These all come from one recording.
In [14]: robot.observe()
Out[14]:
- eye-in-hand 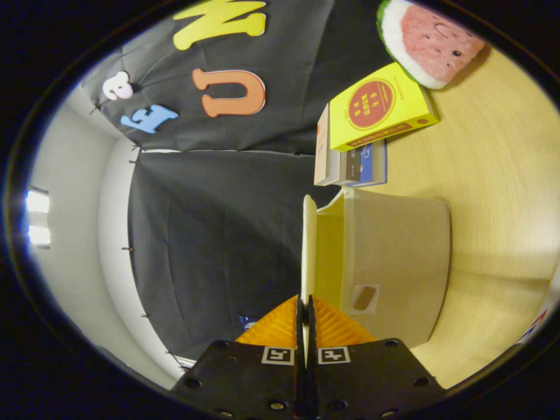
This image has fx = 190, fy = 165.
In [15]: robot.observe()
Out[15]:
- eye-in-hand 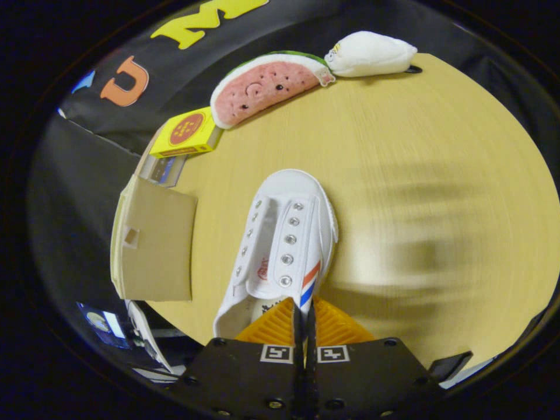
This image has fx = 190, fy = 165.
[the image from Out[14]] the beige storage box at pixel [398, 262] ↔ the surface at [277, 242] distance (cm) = 88.2
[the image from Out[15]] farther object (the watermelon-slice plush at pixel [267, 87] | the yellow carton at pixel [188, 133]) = yellow carton
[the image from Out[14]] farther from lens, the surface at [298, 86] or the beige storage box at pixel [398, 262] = surface at [298, 86]
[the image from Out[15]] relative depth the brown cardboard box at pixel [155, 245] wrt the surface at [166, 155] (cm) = -18.5
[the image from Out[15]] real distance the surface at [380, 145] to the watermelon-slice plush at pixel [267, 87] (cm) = 26.0
